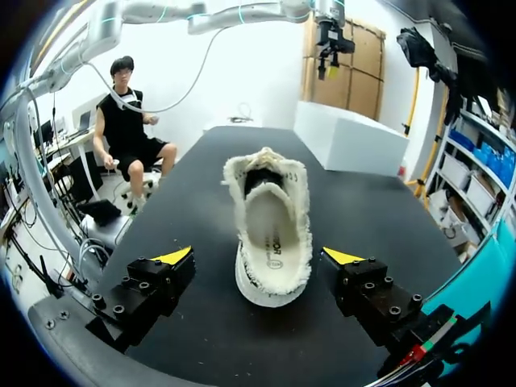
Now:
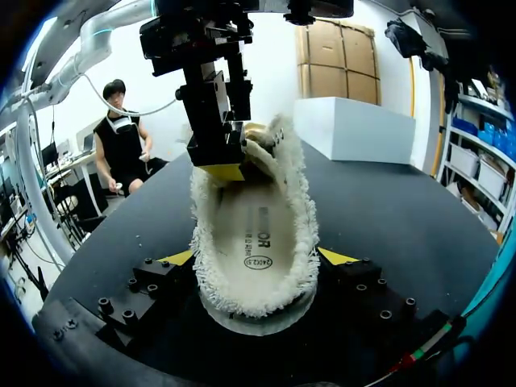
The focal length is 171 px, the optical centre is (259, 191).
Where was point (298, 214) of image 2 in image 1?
[302, 241]
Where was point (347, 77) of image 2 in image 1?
[351, 76]
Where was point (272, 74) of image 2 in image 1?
[276, 64]
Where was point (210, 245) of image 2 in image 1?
[252, 255]
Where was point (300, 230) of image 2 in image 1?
[302, 250]
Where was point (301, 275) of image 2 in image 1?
[301, 276]
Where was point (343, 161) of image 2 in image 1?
[336, 171]
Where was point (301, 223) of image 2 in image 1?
[303, 247]
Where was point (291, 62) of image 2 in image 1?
[297, 54]
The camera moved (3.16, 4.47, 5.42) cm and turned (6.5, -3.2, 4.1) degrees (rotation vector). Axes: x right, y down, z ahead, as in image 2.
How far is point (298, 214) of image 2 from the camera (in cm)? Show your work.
Same point in image 1: (302, 241)
Lens distortion: small
Without the rotation = (302, 241) rotated by (-6.5, 3.2, -4.1) degrees = (319, 260)
Disparity in y = 260 - 214 = 46 px
Pixels from centre = 260 - 191 = 69 px
Depth = (focal length * move down - pixels from centre * move ahead) / disparity = (171 * 4.47 - 69 * 5.42) / 46 = (764.37 - 373.98) / 46 = 390.39 / 46 = 8.5 cm
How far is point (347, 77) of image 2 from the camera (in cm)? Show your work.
Same point in image 1: (351, 76)
Lens distortion: too large to triangulate
Depth by eye: about 108.6 cm
